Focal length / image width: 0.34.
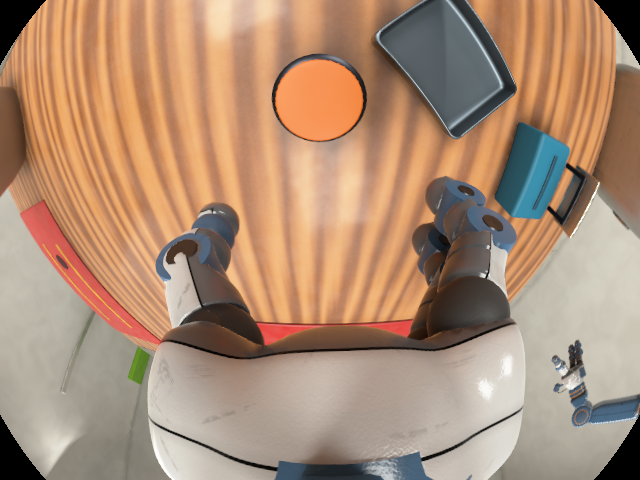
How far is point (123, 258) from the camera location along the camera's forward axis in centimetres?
34.5

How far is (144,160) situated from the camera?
0.21 m

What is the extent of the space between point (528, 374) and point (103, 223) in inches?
142.37

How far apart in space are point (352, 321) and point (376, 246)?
233mm

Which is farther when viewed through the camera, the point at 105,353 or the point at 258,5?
the point at 105,353

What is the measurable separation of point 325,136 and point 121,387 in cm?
402.9

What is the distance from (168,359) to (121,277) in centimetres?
60.6

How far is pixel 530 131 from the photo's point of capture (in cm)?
14.8

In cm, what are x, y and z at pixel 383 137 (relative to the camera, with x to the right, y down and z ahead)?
(6.6, -10.7, 20.5)

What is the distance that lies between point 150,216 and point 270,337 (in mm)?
405

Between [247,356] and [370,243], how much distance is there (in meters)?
0.28

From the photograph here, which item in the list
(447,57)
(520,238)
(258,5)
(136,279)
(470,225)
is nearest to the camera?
(470,225)

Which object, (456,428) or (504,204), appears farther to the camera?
(504,204)

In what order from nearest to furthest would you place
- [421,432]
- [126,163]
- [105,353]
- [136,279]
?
[421,432]
[126,163]
[136,279]
[105,353]

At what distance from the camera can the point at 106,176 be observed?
0.715 feet

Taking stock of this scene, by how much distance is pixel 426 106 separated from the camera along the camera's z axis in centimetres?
16.9

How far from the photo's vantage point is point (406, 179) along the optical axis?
0.24 m

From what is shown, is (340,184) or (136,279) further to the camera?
(136,279)

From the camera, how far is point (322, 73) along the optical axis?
11.5 cm

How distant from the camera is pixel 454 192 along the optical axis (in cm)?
8.1

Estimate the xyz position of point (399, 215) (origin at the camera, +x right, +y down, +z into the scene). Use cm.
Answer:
(10.4, -3.2, 27.2)

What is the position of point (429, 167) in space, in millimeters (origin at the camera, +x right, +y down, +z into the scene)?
(128, -84, 225)

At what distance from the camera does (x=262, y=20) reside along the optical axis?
0.405ft
